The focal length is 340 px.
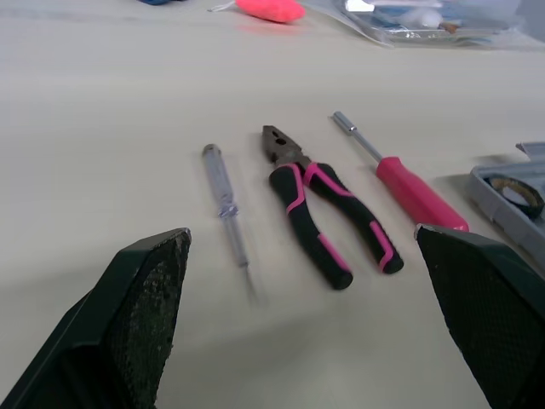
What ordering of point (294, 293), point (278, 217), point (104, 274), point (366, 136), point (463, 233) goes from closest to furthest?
point (104, 274), point (463, 233), point (294, 293), point (278, 217), point (366, 136)

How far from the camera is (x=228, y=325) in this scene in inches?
5.86

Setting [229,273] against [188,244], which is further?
[229,273]

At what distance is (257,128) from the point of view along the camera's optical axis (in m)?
0.279

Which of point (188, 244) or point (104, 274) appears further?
point (188, 244)

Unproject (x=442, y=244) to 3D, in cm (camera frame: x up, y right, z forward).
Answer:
(-1.1, 4.5, 9.1)

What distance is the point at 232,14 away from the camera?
1.730 feet

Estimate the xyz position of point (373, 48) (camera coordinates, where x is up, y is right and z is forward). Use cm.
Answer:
(24.5, 15.0, 52.4)

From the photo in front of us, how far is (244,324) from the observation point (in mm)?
151

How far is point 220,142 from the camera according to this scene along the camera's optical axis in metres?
0.253

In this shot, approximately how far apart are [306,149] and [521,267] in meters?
0.210

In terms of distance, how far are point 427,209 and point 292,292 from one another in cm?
11.5

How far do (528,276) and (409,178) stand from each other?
18.8 centimetres

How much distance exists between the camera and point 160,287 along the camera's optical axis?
79 millimetres

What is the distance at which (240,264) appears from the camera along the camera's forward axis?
0.174 m

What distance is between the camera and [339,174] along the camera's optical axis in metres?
0.252

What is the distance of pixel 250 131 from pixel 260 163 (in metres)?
0.044

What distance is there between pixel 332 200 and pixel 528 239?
0.133 metres

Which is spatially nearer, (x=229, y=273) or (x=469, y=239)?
(x=469, y=239)

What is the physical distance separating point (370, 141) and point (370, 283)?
153 mm

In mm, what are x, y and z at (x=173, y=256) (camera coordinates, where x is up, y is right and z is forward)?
(-14, -28, 90)

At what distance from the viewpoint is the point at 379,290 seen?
17.9 centimetres

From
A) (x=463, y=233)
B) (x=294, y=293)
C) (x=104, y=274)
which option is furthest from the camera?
(x=294, y=293)
